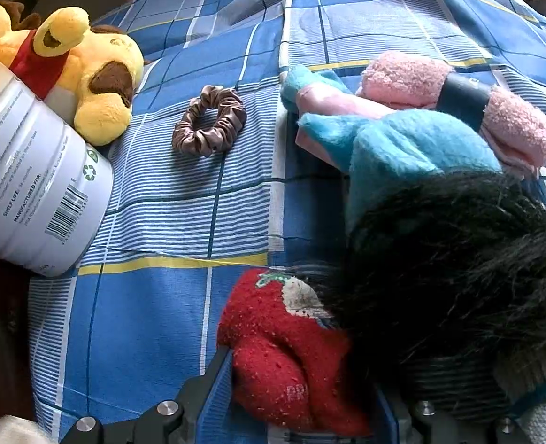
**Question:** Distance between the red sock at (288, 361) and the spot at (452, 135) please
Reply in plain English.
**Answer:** About 9.3 cm.

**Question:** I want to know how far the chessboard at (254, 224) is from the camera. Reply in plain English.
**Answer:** I don't see any chessboard in this image.

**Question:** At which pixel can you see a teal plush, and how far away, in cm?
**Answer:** (396, 149), 7.6 cm

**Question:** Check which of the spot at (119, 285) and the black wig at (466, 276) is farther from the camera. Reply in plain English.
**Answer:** The spot at (119, 285), by depth.

